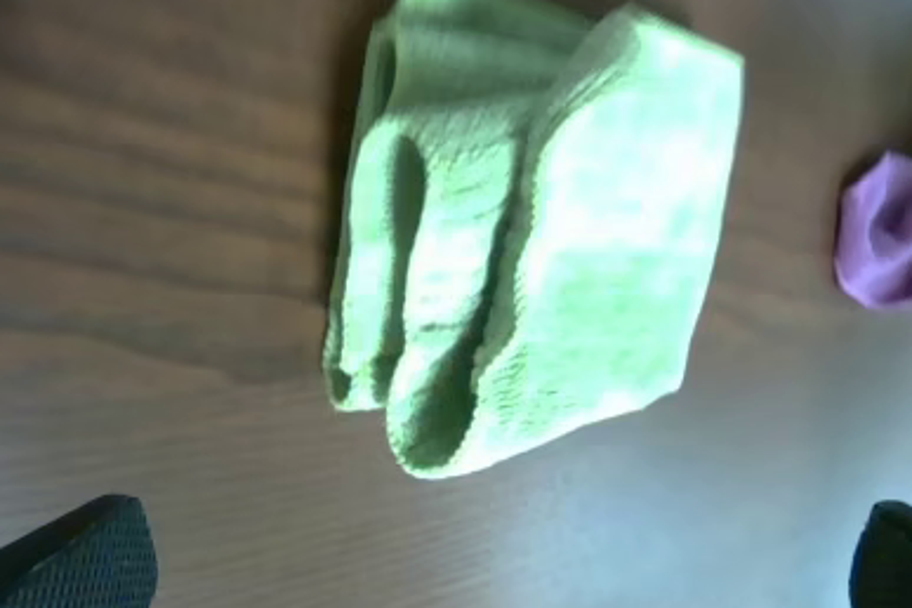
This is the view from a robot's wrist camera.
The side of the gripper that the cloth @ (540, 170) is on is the right.
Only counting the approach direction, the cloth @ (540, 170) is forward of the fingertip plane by 4.4in.
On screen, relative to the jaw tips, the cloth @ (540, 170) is higher.
